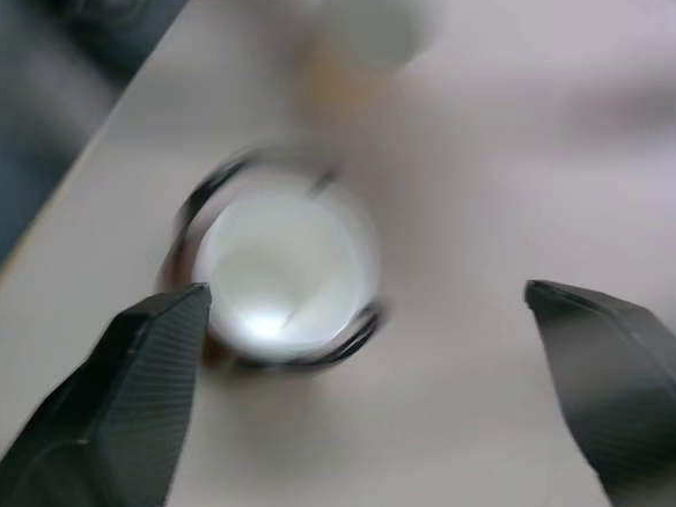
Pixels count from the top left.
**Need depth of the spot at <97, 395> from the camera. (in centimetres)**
The camera is 5.9 centimetres from the spot at <97, 395>.

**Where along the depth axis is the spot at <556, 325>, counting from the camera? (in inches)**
Roughly 3.6 inches from the viewpoint.

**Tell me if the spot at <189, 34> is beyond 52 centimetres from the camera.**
No

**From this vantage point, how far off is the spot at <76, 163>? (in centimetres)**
It's 27.4 centimetres away.

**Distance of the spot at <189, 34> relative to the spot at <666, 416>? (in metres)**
Roughly 0.356 metres.

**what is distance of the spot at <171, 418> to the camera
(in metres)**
Around 0.078 metres.

